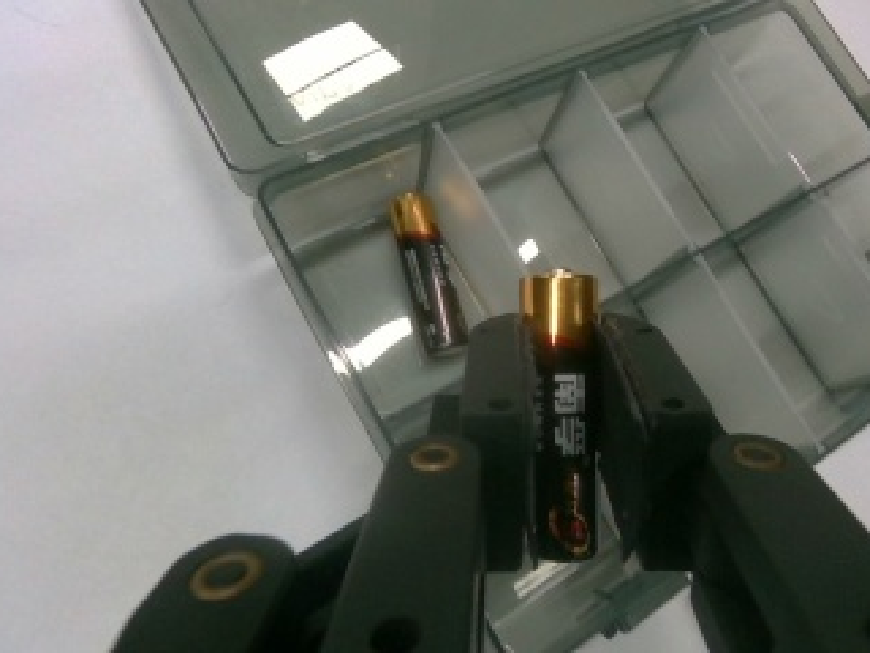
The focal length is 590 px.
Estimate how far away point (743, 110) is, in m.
0.187
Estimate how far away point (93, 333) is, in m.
0.161
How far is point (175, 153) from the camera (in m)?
0.178
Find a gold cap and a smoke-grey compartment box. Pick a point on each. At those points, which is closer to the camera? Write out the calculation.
Gold cap: at (555, 292), depth ≈ 9.0 cm
Smoke-grey compartment box: at (662, 142), depth ≈ 22.0 cm
Depths: 9.0 < 22.0
Answer: gold cap
